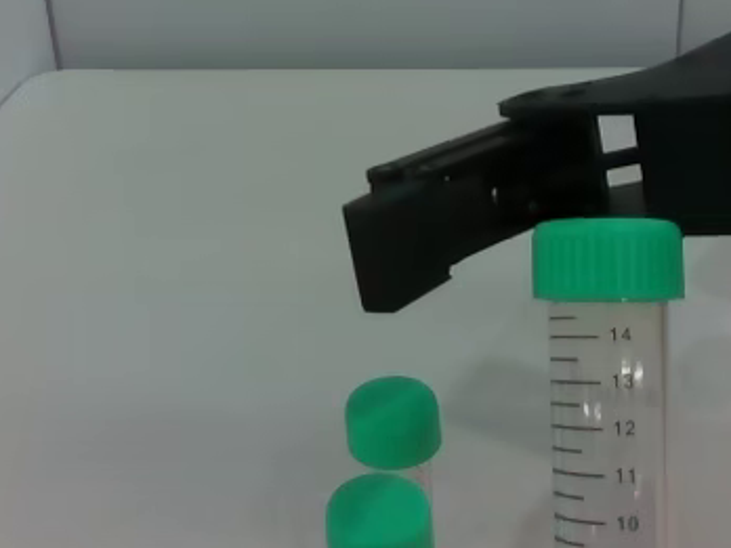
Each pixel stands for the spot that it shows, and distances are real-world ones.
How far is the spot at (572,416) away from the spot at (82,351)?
317 millimetres

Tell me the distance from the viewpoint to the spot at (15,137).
690 millimetres

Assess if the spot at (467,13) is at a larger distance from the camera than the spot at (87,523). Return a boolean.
true

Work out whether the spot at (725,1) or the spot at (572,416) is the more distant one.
the spot at (725,1)

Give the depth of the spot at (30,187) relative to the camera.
637 millimetres

